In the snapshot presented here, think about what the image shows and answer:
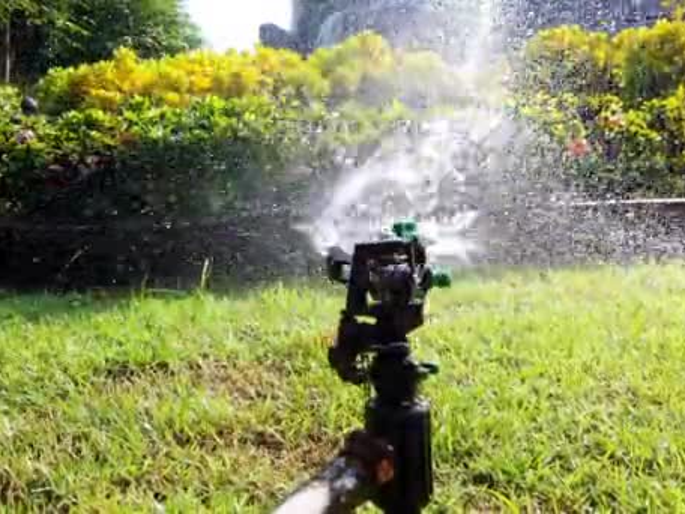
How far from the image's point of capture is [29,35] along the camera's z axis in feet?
53.2

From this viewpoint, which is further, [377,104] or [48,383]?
[377,104]

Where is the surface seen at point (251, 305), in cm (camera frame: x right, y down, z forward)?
(-34, 18, 284)

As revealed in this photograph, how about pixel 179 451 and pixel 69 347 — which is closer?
pixel 179 451

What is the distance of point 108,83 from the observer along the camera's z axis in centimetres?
615

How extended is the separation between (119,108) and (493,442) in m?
3.89

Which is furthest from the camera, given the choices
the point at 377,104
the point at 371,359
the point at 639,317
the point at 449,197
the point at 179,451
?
the point at 377,104

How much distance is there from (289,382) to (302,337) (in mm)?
311

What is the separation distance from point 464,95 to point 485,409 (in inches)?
134

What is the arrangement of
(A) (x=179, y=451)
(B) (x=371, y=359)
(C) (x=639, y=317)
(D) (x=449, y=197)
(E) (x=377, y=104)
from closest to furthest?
(B) (x=371, y=359) < (A) (x=179, y=451) < (C) (x=639, y=317) < (D) (x=449, y=197) < (E) (x=377, y=104)

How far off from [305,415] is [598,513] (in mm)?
718

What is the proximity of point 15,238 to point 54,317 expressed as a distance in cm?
100

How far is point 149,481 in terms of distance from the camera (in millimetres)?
1618

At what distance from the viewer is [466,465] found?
1.70 meters

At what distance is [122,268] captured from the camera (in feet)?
11.4

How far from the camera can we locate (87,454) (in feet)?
5.56

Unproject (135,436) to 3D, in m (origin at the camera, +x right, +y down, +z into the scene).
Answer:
(-0.47, 0.41, 1.75)

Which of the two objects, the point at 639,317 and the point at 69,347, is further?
the point at 639,317

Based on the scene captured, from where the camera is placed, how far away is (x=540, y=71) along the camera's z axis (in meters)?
6.15

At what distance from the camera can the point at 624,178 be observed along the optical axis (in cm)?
490

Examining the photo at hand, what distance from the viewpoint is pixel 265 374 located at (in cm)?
217

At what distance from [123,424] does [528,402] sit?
1.00m

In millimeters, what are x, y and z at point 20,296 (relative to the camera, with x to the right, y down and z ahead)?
(-1383, 171, 3260)
